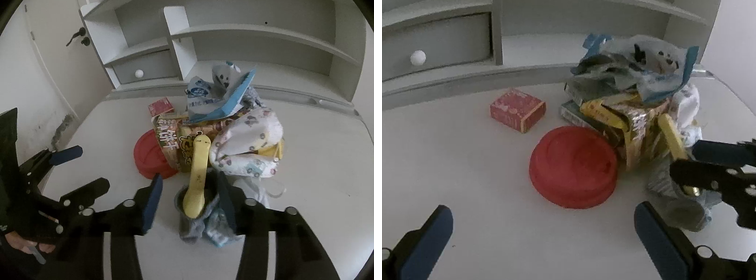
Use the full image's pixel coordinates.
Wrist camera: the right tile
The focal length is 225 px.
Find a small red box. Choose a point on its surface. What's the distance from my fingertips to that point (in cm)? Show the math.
Where the fingertips would meet: pixel (544, 203), depth ≈ 13.1 cm
Small red box: pixel (518, 109), depth ≈ 23.7 cm
Forward = object depth - fingertip depth = 23.7 - 13.1 = 10.6 cm
Right of the fingertips ≈ -2.8 cm
Down from the fingertips ≈ -7.3 cm
Straight-line distance = √(forward² + right² + down²) = √(10.6² + (-2.8)² + (-7.3)²) = 13.2 cm
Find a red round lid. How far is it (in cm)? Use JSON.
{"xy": [574, 167], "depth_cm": 19.0}
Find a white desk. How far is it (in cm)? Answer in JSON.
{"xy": [478, 271], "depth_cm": 14.1}
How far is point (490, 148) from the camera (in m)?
0.223
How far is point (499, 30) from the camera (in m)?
0.296
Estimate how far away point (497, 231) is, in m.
0.165
